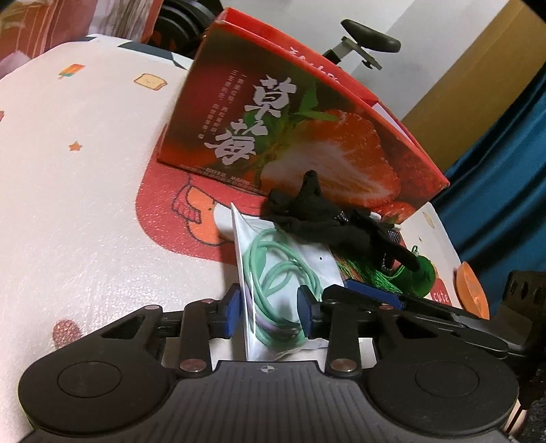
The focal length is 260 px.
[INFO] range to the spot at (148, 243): 0.15 m
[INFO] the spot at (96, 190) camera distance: 0.15 m
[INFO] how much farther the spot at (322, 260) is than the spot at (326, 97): 0.06 m
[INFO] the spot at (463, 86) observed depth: 0.54 m
